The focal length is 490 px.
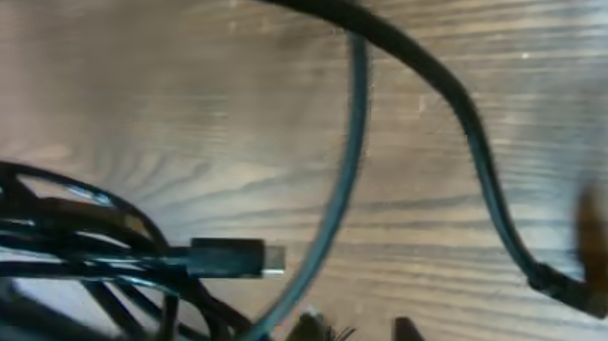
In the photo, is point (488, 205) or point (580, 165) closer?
point (580, 165)

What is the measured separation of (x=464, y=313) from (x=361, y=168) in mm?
78

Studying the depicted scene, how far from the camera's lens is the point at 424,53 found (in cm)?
16.2

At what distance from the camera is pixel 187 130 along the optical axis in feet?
0.949

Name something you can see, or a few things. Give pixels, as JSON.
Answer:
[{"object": "cables", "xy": [42, 232]}]

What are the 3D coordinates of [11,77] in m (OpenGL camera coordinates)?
(-0.243, 0.079, -0.439)

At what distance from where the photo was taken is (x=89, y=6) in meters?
0.302

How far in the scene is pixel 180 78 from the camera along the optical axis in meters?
0.271

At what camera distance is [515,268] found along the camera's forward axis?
17.7 cm

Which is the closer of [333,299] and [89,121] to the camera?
[333,299]

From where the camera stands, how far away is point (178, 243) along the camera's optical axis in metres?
0.365

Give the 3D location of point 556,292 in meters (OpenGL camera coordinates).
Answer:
(0.093, -0.045, -0.169)

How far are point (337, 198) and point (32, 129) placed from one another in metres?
0.350

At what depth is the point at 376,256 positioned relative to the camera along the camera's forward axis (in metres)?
0.228

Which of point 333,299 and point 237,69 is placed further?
point 333,299

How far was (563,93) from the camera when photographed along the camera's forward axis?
0.138 m

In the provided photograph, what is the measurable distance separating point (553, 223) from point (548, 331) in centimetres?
5.0

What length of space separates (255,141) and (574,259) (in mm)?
157
